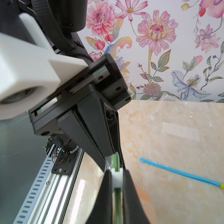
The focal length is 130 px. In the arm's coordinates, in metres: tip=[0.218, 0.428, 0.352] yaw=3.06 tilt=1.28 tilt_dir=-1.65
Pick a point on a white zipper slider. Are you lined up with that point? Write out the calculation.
White zipper slider: pixel (116, 181)
Where the gripper would land if lowered straight down: (120, 178)
Offset right in the image ≈ -0.003 m
Offset up in the image ≈ -0.004 m
Image right, in the arm's axes = (cos(yaw), sin(yaw)) = (cos(3.06), sin(3.06)) = (-0.997, 0.082)
Image up, in the arm's axes = (-sin(yaw), cos(yaw)) = (-0.082, -0.997)
Move = offset right * image right + offset up * image up = -0.003 * (-0.997, 0.082) + (-0.004) * (-0.082, -0.997) = (0.003, 0.004) m
Target = tip + move = (0.218, 0.428) + (0.003, 0.004) = (0.221, 0.432) m
Distance to move = sqrt(0.003^2 + 0.004^2) = 0.005 m
Lined up (within 0.02 m)? 0.005 < 0.02, so yes
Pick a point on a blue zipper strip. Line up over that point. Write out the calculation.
Blue zipper strip: pixel (183, 172)
Where the gripper would land if lowered straight down: (120, 178)
Offset right in the image ≈ 0.190 m
Offset up in the image ≈ 0.125 m
Image right, in the arm's axes = (cos(yaw), sin(yaw)) = (cos(3.06), sin(3.06)) = (-0.997, 0.082)
Image up, in the arm's axes = (-sin(yaw), cos(yaw)) = (-0.082, -0.997)
Move = offset right * image right + offset up * image up = 0.190 * (-0.997, 0.082) + 0.125 * (-0.082, -0.997) = (-0.200, -0.109) m
Target = tip + move = (0.218, 0.428) + (-0.200, -0.109) = (0.018, 0.319) m
Distance to move = sqrt((-0.200)^2 + (-0.109)^2) = 0.228 m
Lined up before moving (within 0.02 m)? 0.228 >= 0.02, so no
